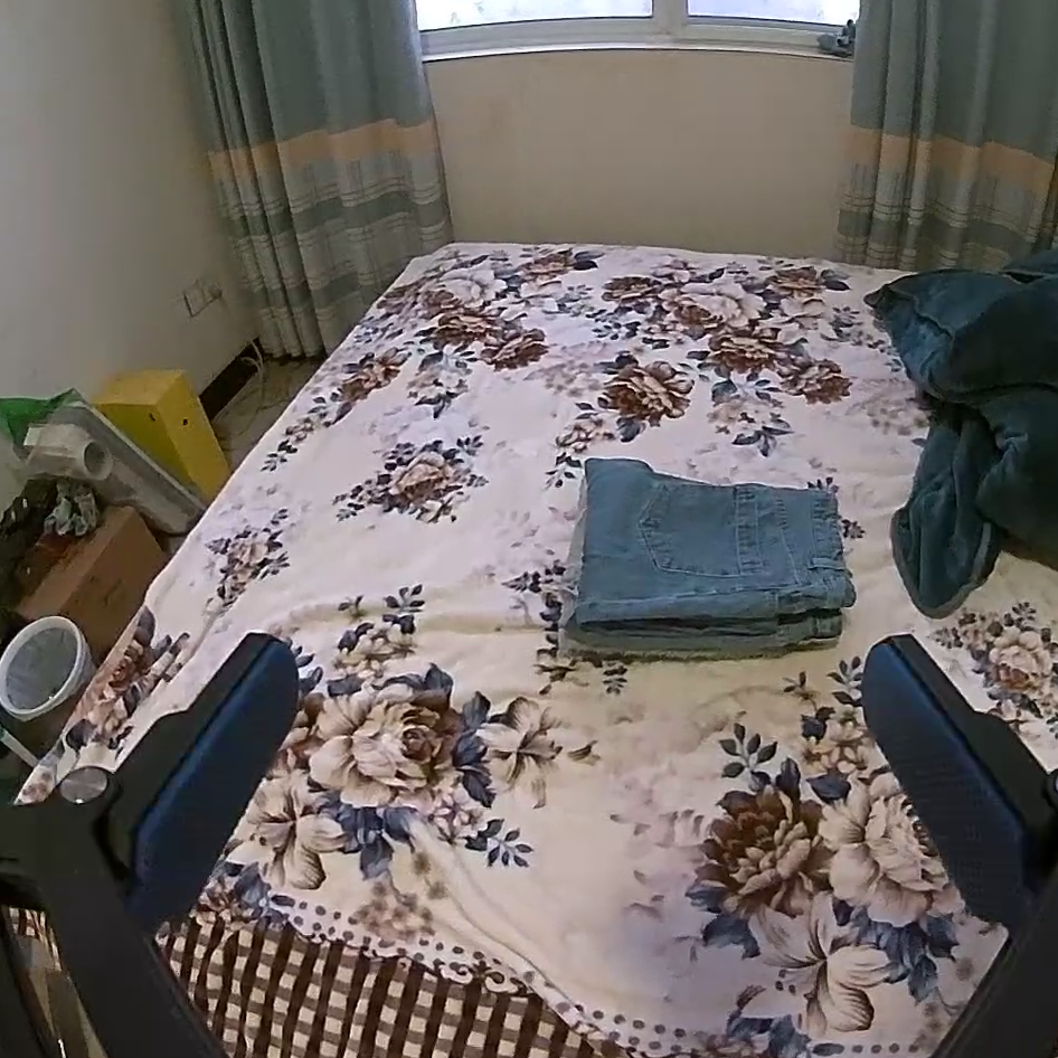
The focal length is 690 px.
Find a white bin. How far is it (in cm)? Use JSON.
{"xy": [38, 664], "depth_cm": 106.9}
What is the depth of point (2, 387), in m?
1.218
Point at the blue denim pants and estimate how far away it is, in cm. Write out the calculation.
Location: (712, 564)
Edges: (571, 551), (855, 593)
Span in pixels = √((855 - 571)² + (593 - 551)²) = 287 px
True span ≈ 32.8 cm
Depth = focal length × true span / span in pixels = 690 × 32.8 / 287 = 78.9 cm
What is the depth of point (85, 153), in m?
1.355
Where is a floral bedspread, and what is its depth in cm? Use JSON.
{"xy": [573, 799], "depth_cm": 64.8}
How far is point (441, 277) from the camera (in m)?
1.621
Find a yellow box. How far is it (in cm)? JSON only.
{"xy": [164, 422], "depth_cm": 152.9}
